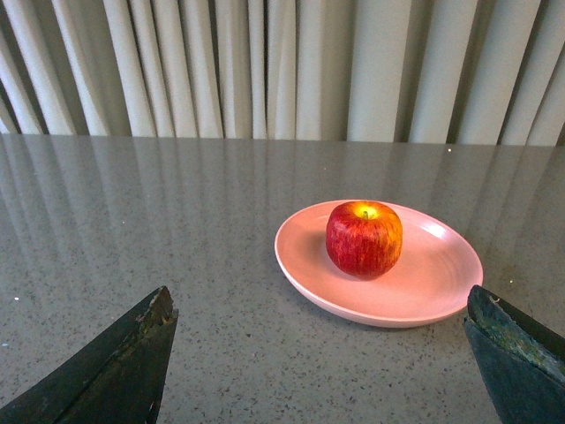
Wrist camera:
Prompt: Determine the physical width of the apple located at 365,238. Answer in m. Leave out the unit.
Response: 0.068

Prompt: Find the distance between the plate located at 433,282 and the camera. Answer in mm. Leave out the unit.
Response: 331

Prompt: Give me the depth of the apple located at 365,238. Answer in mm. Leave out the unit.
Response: 300

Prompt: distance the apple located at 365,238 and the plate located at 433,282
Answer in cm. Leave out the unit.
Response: 9.0

